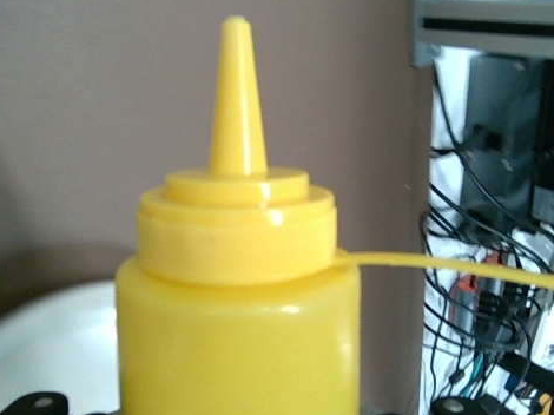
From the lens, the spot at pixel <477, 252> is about 63.1cm away.
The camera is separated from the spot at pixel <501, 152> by 51.5cm.
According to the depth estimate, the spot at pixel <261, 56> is 32.4cm from the camera.
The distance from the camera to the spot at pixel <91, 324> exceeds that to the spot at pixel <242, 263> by 21.7cm.
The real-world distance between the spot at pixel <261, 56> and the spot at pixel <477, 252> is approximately 45.8cm.
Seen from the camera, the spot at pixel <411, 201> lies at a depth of 51.1cm.
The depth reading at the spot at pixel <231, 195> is 8.4cm.
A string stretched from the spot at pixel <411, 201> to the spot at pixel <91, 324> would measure 35.6cm.
